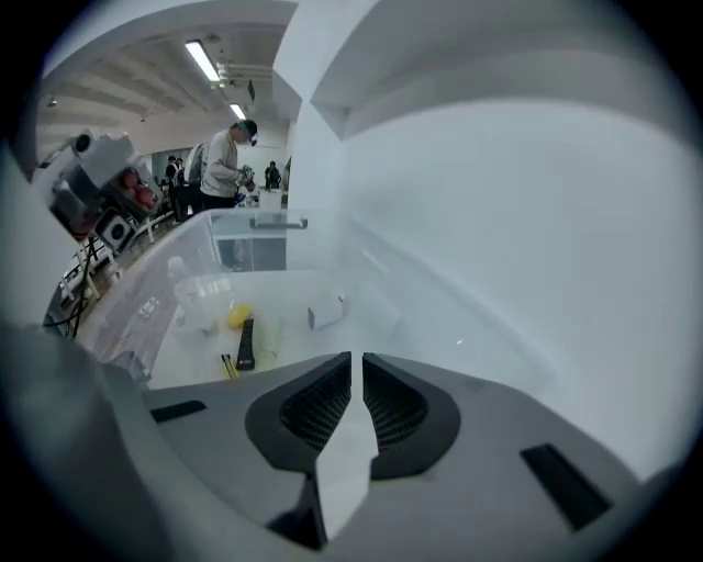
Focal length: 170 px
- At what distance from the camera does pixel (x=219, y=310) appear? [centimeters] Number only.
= 42.2
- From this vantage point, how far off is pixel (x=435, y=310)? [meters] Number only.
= 0.259
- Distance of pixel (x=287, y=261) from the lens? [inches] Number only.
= 23.4
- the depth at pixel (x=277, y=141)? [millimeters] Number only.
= 3508
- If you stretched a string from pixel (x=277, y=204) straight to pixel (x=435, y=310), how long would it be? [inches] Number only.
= 71.4
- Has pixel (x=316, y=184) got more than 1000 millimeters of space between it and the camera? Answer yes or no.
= No.
